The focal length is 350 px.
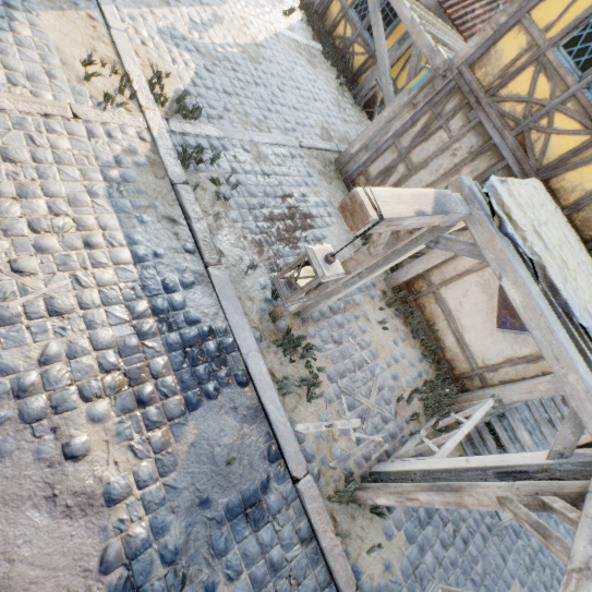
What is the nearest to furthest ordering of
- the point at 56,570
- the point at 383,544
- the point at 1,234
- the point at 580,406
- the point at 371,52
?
the point at 56,570
the point at 580,406
the point at 1,234
the point at 383,544
the point at 371,52

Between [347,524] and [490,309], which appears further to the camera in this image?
[490,309]

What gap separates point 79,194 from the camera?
14.1ft

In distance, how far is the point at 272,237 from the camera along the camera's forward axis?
6093 millimetres

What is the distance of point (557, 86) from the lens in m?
5.40

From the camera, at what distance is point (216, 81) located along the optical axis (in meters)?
7.00

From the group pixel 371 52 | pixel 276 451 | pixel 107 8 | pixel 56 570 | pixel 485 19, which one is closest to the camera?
pixel 56 570

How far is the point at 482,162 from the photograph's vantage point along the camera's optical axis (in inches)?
248

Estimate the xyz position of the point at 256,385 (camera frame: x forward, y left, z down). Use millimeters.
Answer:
(4647, 539, 1192)

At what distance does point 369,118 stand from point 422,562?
10.8 metres

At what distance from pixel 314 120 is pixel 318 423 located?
7.25 m

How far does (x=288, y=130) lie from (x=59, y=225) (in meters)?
5.49

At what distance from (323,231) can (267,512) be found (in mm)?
4920

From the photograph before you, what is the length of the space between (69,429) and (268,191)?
16.2 ft

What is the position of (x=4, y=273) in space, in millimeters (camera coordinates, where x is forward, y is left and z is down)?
(3455, 3031, -240)

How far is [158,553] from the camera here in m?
3.32

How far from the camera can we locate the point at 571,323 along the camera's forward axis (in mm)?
3820

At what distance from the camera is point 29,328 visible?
3.41 meters

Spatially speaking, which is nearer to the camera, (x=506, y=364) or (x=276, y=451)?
(x=276, y=451)

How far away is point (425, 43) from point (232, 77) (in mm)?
3836

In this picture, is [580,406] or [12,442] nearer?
[12,442]

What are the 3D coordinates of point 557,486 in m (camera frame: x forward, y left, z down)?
(3.14, -2.23, 1.64)

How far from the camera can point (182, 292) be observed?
181 inches
